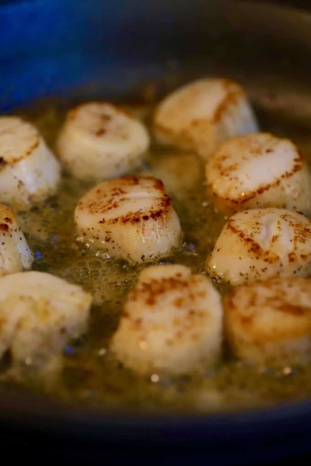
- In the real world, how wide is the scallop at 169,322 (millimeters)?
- The span of the scallop at 169,322 from edge to edge is 37 mm.
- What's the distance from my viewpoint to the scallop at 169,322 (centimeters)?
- The distance between the lens and the scallop at 169,322 is 31.3 cm.
